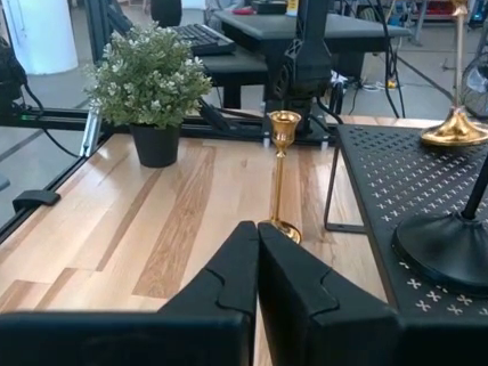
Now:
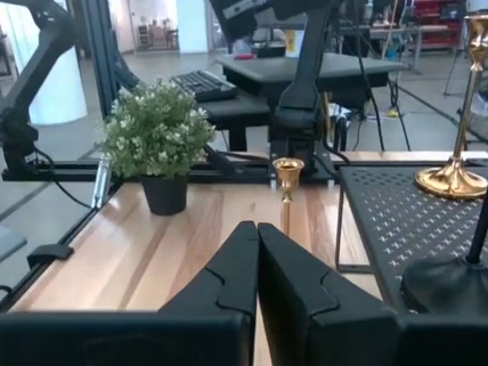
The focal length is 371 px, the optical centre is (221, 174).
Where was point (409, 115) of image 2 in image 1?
[406, 87]
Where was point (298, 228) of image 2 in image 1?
[289, 187]
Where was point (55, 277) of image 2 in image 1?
[40, 222]
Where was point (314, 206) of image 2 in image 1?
[306, 167]
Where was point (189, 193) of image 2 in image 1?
[181, 147]
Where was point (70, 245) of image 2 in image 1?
[56, 192]
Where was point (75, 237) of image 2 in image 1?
[62, 184]
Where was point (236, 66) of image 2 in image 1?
[235, 21]
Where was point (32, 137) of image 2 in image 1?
[20, 79]
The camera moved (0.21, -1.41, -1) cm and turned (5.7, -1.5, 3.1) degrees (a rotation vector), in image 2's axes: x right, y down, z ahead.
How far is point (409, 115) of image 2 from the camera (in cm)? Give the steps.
Match in image 1: (406, 87)
Lens distortion: small
Without the rotation = (406, 87) rotated by (-5.7, 1.5, -3.1) degrees = (411, 114)
Disparity in x = 411 - 409 = 2 px, too small to triangulate
Estimated depth ≈ 363.0 cm
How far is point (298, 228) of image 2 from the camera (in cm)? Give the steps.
Match in image 1: (289, 187)
Lens distortion: small
Without the rotation = (289, 187) rotated by (-5.7, 1.5, -3.1) degrees = (301, 220)
Disparity in y = 220 - 228 = -8 px, too small to triangulate
Estimated depth ≈ 57.9 cm
